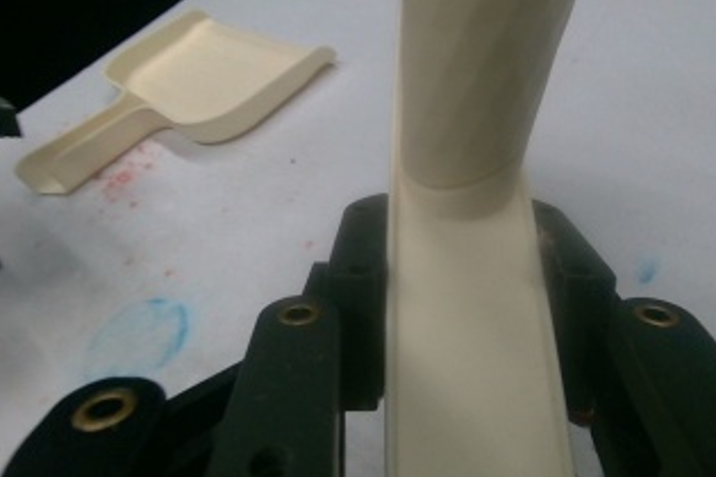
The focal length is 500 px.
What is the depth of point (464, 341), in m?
0.078
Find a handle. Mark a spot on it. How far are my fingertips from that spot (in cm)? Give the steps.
Where the fingertips would meet: pixel (447, 251), depth ≈ 11.2 cm
Handle: pixel (60, 166), depth ≈ 29.2 cm
Ahead = object depth - fingertip depth = 29.2 - 11.2 = 18.0 cm
Right of the fingertips ≈ -21.6 cm
Down from the fingertips ≈ -4.0 cm
Total distance = √(ahead² + right² + down²) = √(18.0² + (-21.6)² + (-4.0)²) = 28.4 cm
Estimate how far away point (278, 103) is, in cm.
30.0
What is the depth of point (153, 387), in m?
0.062
